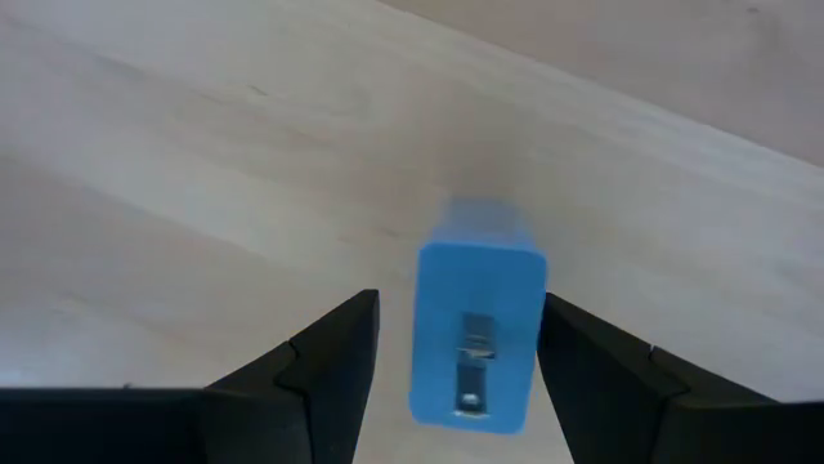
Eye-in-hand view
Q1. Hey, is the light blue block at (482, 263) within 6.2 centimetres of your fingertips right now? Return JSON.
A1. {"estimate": true}

